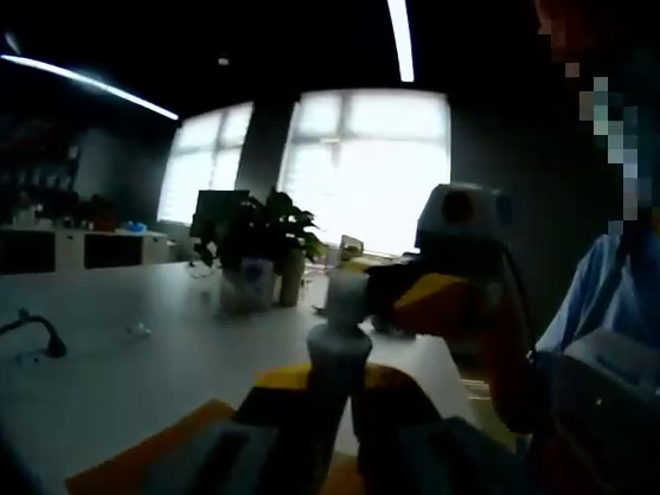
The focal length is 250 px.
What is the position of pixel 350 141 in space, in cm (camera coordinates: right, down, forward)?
(21.4, -116.0, 254.2)

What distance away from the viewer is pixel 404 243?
7.727 feet

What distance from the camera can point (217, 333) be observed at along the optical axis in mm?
440

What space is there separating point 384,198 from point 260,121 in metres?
1.90

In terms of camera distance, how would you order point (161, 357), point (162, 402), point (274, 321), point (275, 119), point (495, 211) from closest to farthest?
point (495, 211)
point (162, 402)
point (161, 357)
point (274, 321)
point (275, 119)

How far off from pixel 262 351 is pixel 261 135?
3.00m

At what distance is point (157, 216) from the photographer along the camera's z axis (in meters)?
3.58

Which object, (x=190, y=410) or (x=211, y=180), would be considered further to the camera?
(x=211, y=180)

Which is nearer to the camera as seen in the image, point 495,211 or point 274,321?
point 495,211

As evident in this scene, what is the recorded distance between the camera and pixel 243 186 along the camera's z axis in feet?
9.46

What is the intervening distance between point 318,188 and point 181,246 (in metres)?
2.27

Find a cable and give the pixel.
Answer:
(43, 325)

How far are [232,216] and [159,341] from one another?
506 mm

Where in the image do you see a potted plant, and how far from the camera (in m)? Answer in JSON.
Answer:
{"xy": [248, 239], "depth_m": 0.754}

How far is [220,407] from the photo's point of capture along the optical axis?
7.89 inches

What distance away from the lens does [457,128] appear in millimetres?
2127

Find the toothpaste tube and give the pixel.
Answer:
(339, 358)

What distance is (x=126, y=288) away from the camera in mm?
530

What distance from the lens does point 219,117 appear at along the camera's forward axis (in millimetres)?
3107

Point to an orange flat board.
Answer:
(140,461)

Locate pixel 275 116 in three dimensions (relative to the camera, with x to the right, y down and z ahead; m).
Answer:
(-0.694, -1.652, 2.778)

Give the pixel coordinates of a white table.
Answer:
[128,364]
